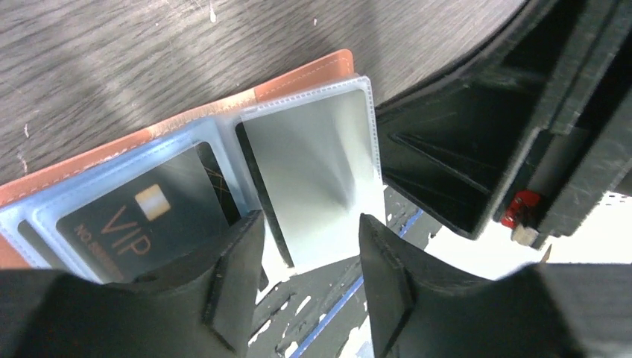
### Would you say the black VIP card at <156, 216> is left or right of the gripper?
From what I can see, left.

